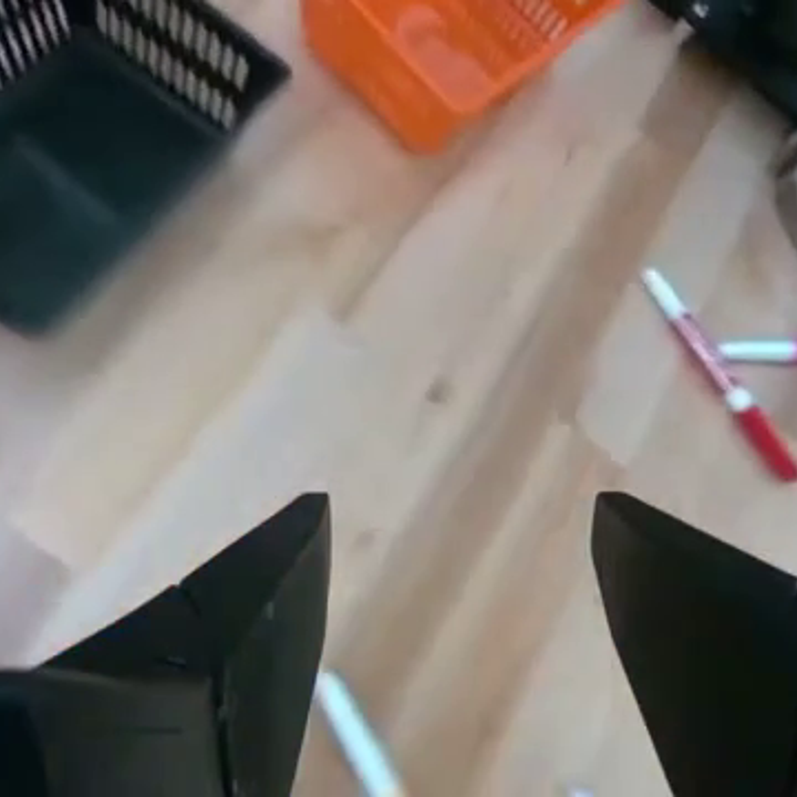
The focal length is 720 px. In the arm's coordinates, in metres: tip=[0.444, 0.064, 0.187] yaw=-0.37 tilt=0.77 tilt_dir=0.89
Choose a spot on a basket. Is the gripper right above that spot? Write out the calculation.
Basket: at (40, 114)
Spot straight below the gripper: (291, 627)
Error right in the picture ≈ -0.124 m
Error up in the picture ≈ 0.207 m
Picture right, in the arm's axes = (cos(yaw), sin(yaw)) = (cos(-0.37), sin(-0.37)) = (0.932, -0.362)
Picture up, in the arm's axes = (-sin(yaw), cos(yaw)) = (0.362, 0.932)
Move = error right × picture right + error up × picture up = -0.124 × (0.932, -0.362) + 0.207 × (0.362, 0.932) = (-0.041, 0.238) m
Target = tip + move = (0.444, 0.064) + (-0.041, 0.238) = (0.403, 0.302) m
Distance to move = √((-0.041)² + 0.238²) = 0.242 m
Lined up (within 0.02 m)? 0.242 ≥ 0.02, so no
